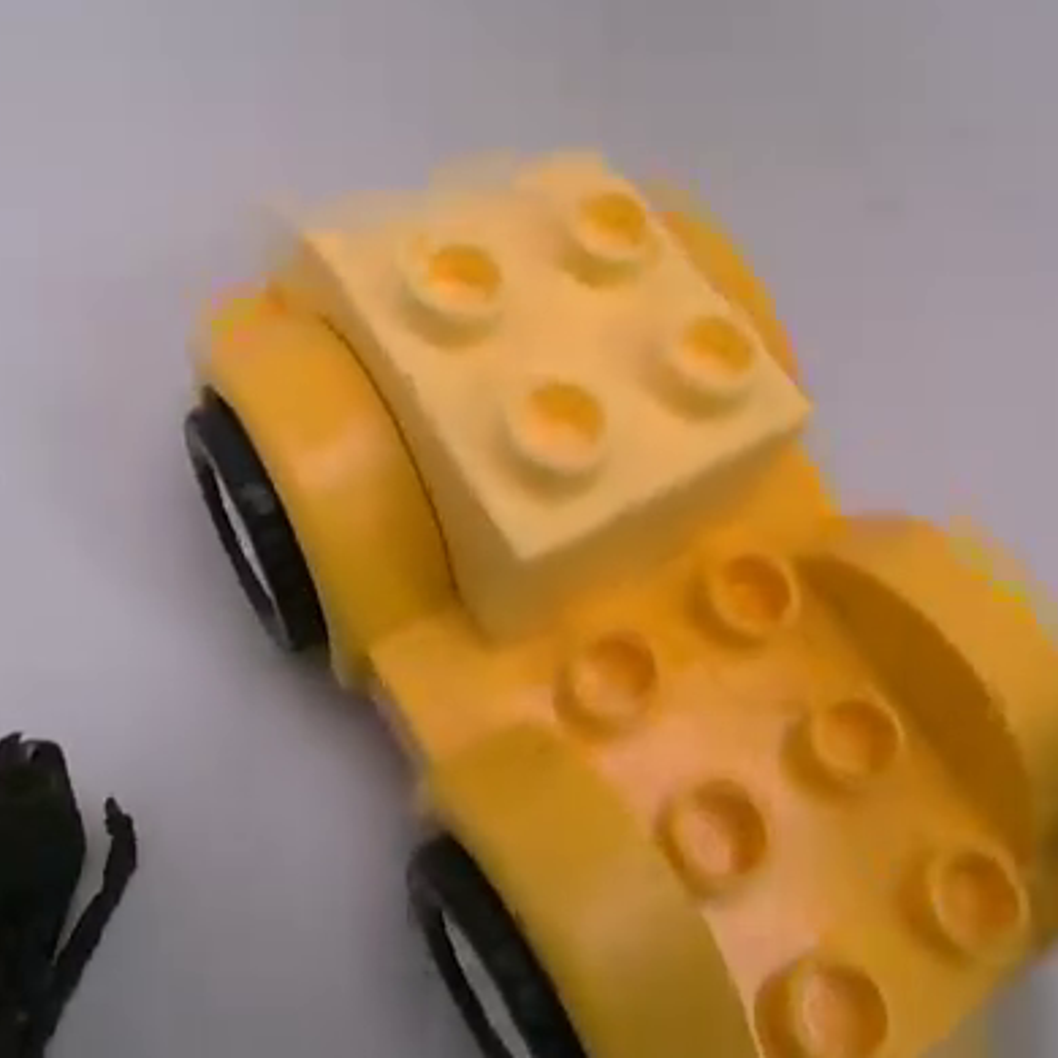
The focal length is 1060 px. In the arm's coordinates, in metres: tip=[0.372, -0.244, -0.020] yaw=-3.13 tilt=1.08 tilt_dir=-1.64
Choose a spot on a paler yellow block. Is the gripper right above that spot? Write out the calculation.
Paler yellow block: pixel (546, 394)
Spot straight below the gripper: (587, 801)
Error right in the picture ~ -0.007 m
Error up in the picture ~ 0.027 m
Picture right, in the arm's axes = (cos(yaw), sin(yaw)) = (cos(-3.13), sin(-3.13)) = (-1.000, -0.012)
Picture up, in the arm's axes = (-sin(yaw), cos(yaw)) = (0.012, -1.000)
Move = error right * picture right + error up * picture up = -0.007 * (-1.000, -0.012) + 0.027 * (0.012, -1.000) = (0.007, -0.027) m
New position = tip + move = (0.372, -0.244) + (0.007, -0.027) = (0.379, -0.271) m
Length of the move = sqrt(0.007**2 + (-0.027)**2) = 0.028 m
Lined up (within 0.02 m)? 0.028 >= 0.02, so no
